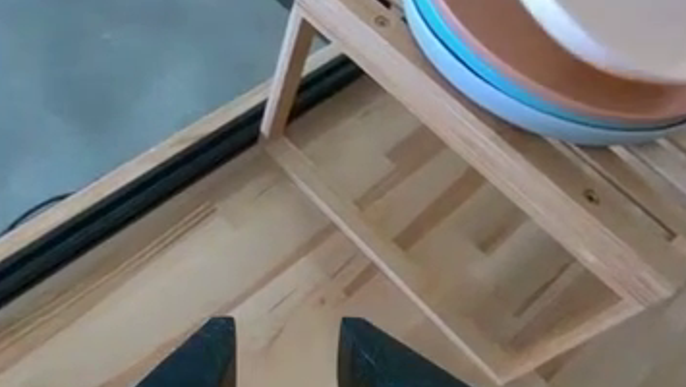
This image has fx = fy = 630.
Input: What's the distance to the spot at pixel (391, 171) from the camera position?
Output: The spot at pixel (391, 171) sits about 52.7cm away.
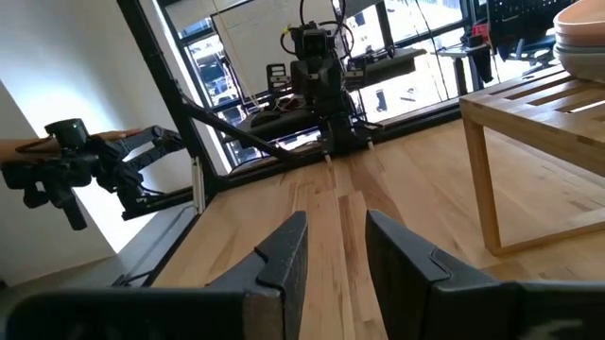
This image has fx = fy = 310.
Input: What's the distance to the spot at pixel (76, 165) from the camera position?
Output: The spot at pixel (76, 165) sits about 71.2cm away.
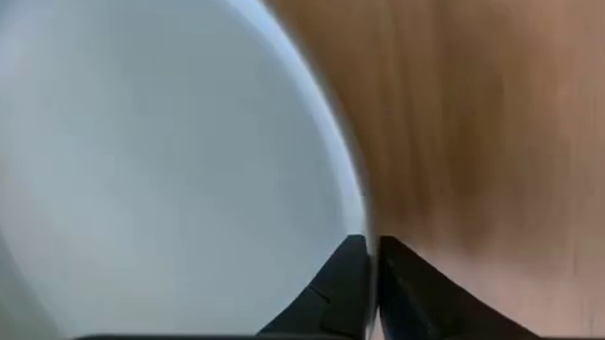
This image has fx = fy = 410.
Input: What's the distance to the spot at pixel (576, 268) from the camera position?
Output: The spot at pixel (576, 268) sits about 9.6cm away.
